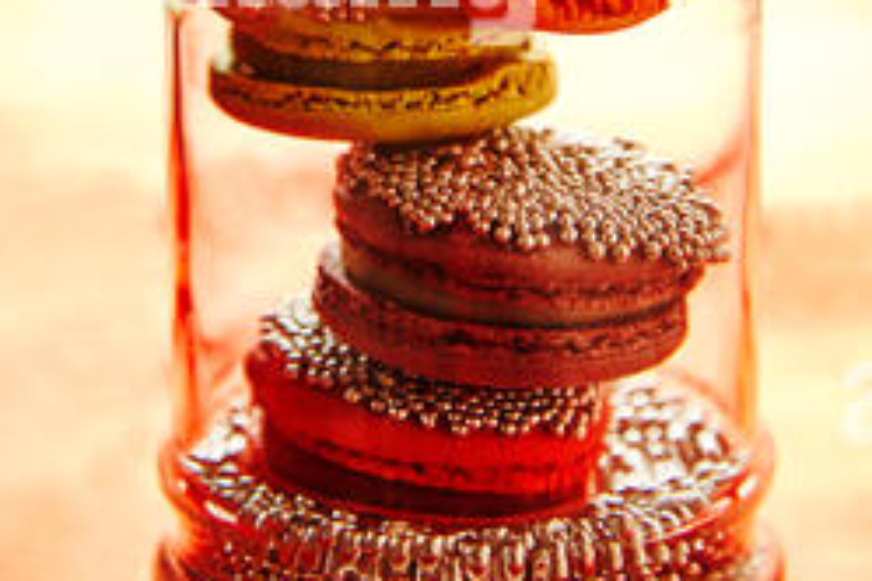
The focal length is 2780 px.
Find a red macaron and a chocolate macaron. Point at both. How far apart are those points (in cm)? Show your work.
Red macaron: pixel (414, 428), depth ≈ 34.1 cm
Chocolate macaron: pixel (516, 257), depth ≈ 33.8 cm
Offset in the image plane ≈ 2.5 cm
Depth offset = 34.1 − 33.8 = 0.3 cm
Total distance = √(offset in the image plane² + depth offset²) = √(2.5² + 0.3²) = 2.5 cm
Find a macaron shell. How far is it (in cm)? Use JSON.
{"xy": [495, 341], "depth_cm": 33.9}
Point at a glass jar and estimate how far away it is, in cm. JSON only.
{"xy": [467, 85], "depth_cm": 34.7}
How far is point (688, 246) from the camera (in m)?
0.34
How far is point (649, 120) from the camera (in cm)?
37.7
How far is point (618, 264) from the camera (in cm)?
34.0
